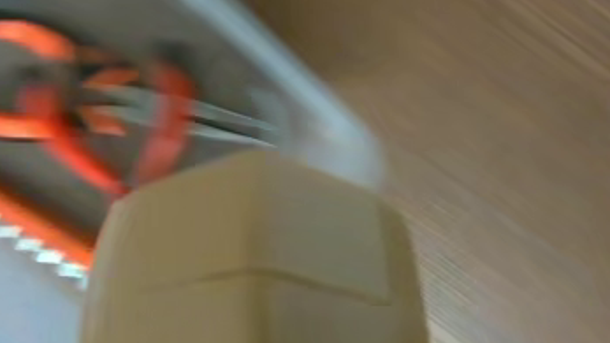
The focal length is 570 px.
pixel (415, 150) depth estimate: 29.7 cm
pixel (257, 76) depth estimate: 28.6 cm
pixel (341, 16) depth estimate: 28.2 cm
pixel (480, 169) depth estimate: 30.0 cm
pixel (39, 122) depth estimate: 28.5 cm
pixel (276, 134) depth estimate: 29.1 cm
